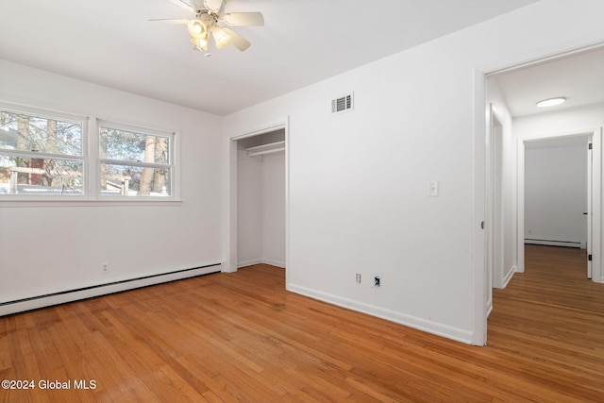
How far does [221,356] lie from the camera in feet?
7.12

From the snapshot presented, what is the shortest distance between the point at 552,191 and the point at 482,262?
724cm

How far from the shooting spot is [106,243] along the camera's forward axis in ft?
11.8

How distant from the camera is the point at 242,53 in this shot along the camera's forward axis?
2.75 metres

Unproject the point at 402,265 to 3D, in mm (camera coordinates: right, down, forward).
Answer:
(1007, 643, 2750)

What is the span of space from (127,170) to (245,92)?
1995 millimetres

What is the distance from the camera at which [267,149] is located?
4953mm

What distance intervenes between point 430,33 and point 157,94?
3495mm

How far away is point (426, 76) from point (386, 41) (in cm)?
50

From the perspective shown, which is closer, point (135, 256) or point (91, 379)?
point (91, 379)

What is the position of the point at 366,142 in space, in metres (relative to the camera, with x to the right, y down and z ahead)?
(0.71, -0.65, 3.00)

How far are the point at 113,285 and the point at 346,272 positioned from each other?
3.04 m

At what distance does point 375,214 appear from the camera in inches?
116

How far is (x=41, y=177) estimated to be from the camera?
321 cm

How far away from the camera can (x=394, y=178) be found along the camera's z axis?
2799 millimetres

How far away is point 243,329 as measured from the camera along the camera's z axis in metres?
2.61

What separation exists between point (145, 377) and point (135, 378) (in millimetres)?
67

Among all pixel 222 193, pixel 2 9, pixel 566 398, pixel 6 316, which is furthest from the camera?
pixel 222 193

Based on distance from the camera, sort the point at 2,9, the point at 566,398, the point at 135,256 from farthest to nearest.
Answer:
1. the point at 135,256
2. the point at 2,9
3. the point at 566,398

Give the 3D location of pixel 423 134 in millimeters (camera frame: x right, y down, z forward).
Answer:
(1156, -639, 2617)

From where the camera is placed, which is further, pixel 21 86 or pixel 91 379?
pixel 21 86

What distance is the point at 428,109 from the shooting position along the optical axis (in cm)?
259

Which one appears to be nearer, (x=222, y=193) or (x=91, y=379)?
(x=91, y=379)
